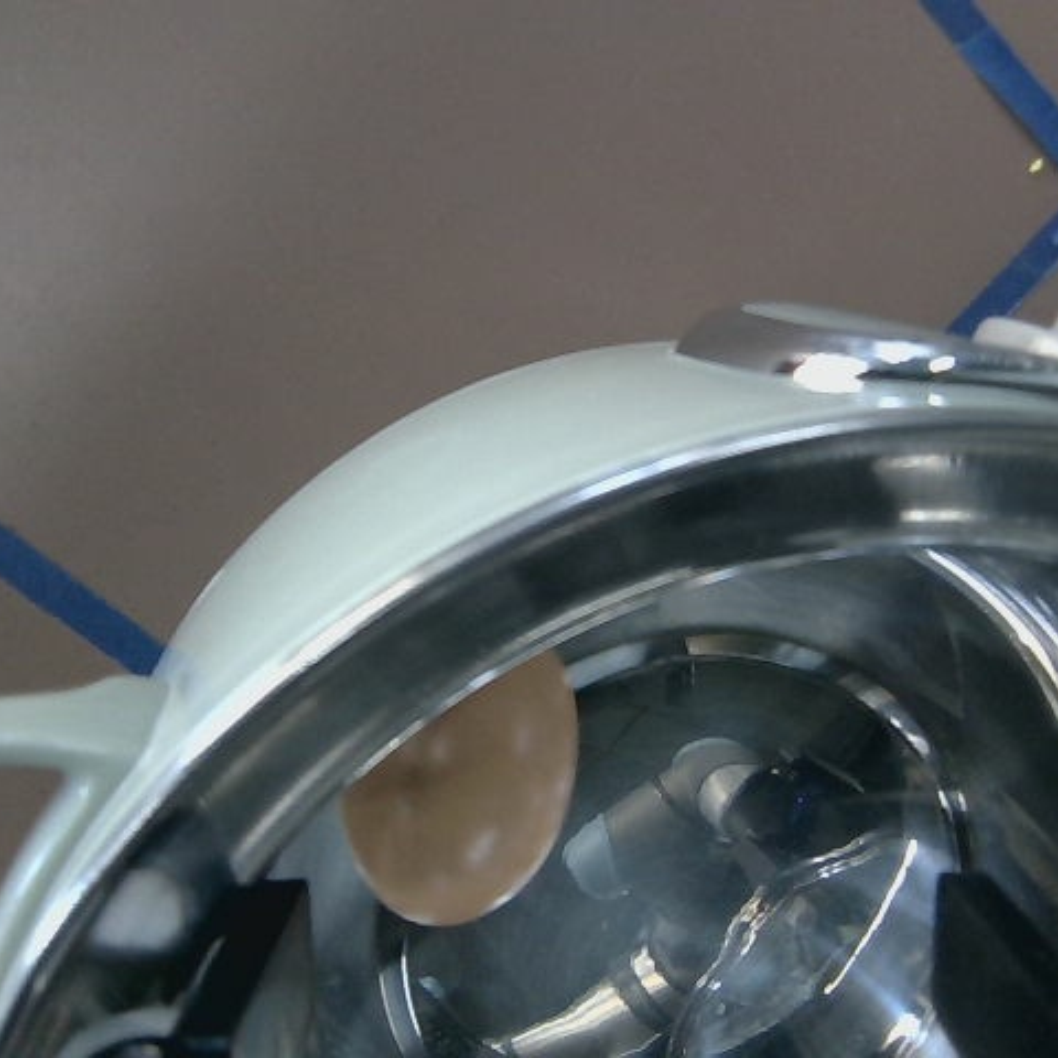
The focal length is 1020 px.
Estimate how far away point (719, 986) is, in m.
0.233
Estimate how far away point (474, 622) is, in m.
0.119
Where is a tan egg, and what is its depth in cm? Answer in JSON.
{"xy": [452, 821], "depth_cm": 17.0}
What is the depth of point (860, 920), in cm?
23.6
